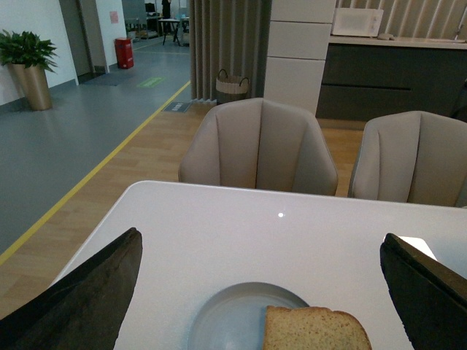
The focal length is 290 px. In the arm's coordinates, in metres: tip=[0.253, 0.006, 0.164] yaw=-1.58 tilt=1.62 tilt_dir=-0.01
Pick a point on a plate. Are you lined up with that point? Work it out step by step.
Plate: at (227, 321)
Going straight down, the gripper lands: below the picture
Gap right in the picture ≈ -0.007 m
Gap up in the picture ≈ 0.215 m
Picture right, in the arm's axes = (cos(yaw), sin(yaw)) = (cos(-1.58), sin(-1.58)) = (-0.009, -1.000)
Picture up, in the arm's axes = (-sin(yaw), cos(yaw)) = (1.000, -0.009)
Move = gap right · picture right + gap up · picture up = -0.007 · (-0.009, -1.000) + 0.215 · (1.000, -0.009) = (0.215, 0.005) m
Target = tip + move = (0.253, 0.006) + (0.215, 0.005) = (0.468, 0.011) m
Distance to move = √(0.215² + 0.005²) = 0.215 m
Lined up (within 0.02 m)? 0.215 ≥ 0.02, so no
